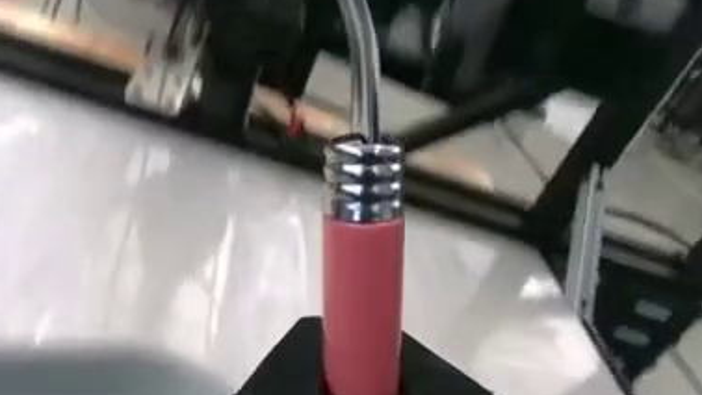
**What is the depth value of the spot at pixel (121, 245)?**
about 405 mm

**What is the depth value of the fork at (359, 301)?**
about 77 mm

**What is the depth value of the spot at pixel (21, 306)?**
about 322 mm

**What is the depth value of the spot at pixel (455, 182)?**
about 671 mm

**What is the depth value of the spot at pixel (229, 321)?**
about 387 mm

